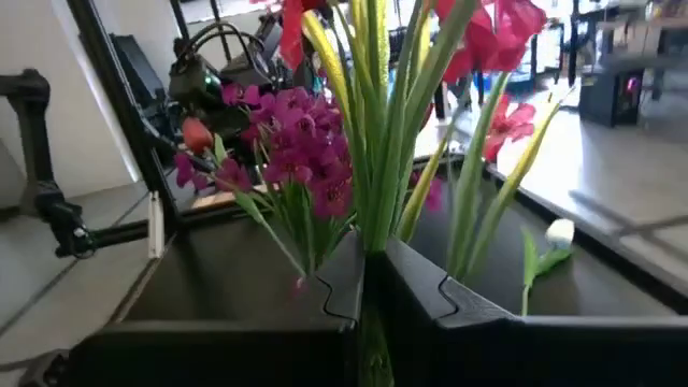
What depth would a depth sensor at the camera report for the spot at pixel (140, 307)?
1.9 feet

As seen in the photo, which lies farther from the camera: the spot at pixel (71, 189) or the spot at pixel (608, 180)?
The spot at pixel (71, 189)

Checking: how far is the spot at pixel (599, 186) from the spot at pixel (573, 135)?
3.2 feet

